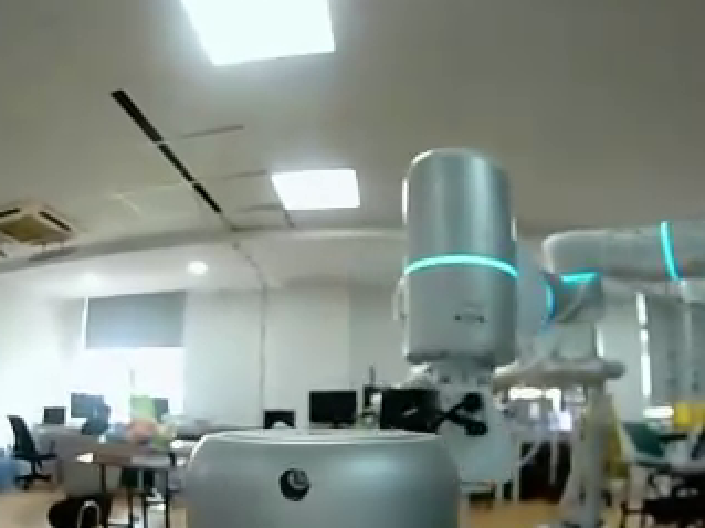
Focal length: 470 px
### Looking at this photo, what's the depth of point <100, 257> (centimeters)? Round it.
Maybe 425 centimeters.

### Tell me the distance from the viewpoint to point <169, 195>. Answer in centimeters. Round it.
Depth: 348 centimeters.

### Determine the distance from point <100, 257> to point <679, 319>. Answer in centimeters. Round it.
That's roughly 605 centimeters.

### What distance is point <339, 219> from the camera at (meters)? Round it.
Around 4.14 meters.

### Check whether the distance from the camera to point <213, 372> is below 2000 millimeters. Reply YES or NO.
NO

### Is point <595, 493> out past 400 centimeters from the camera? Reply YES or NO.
NO

